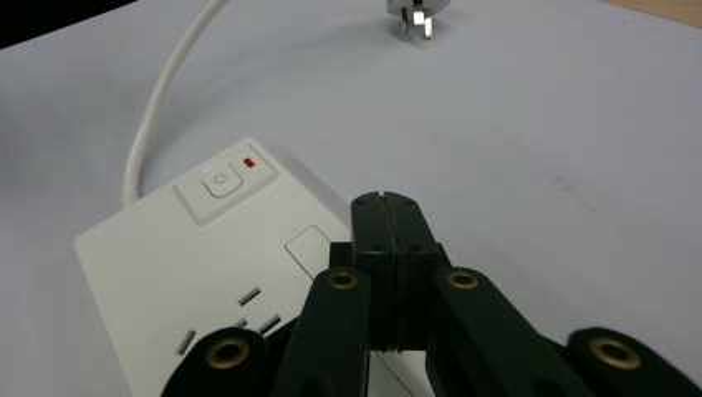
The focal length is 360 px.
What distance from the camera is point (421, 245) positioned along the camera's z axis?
0.079 metres

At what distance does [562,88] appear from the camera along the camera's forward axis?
20.6 cm

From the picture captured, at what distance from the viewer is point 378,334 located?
0.268ft

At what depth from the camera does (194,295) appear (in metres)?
0.122

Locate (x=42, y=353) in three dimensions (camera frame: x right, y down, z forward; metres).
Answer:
(-0.119, 0.060, 0.138)

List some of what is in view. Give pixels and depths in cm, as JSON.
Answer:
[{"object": "small red indicator", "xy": [250, 162], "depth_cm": 15.4}]

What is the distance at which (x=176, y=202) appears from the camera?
147mm

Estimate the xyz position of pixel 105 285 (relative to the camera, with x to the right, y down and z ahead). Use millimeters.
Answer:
(-87, 31, 127)

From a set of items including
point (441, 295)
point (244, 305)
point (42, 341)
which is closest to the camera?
point (441, 295)

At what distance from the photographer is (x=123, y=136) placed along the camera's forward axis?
0.699 ft

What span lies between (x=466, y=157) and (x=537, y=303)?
7.6cm

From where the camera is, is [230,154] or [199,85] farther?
[199,85]

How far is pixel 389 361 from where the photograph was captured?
88mm

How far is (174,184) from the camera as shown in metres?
0.151

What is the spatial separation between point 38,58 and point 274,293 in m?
0.302

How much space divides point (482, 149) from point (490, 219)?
4.3 cm

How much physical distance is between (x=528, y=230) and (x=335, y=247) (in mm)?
101

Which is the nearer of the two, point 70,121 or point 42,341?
point 42,341
